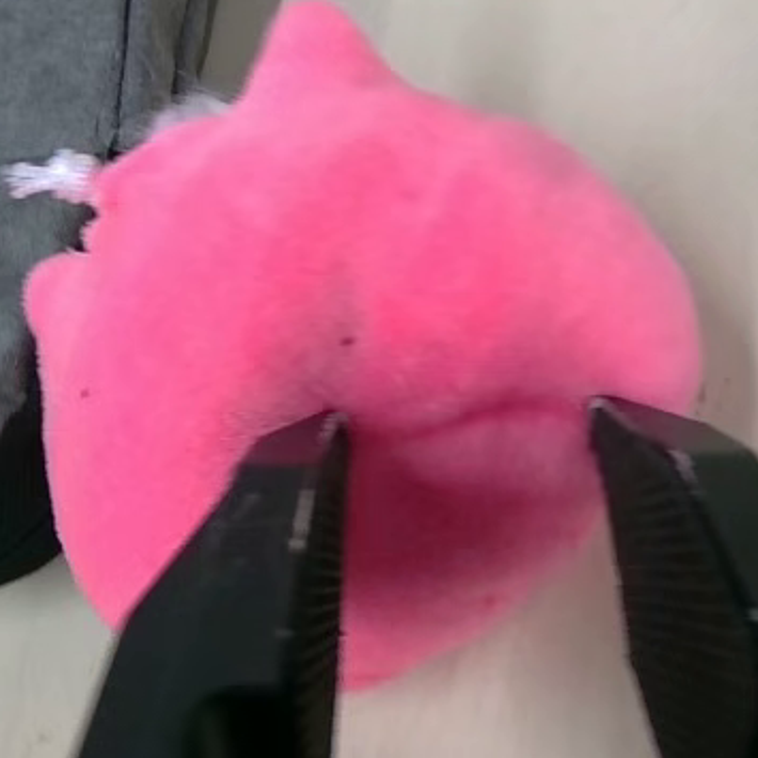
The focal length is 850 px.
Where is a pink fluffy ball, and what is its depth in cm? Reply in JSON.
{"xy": [368, 366], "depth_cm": 9.5}
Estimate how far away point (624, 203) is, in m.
0.110
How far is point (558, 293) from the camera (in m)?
0.096
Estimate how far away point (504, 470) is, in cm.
10.3
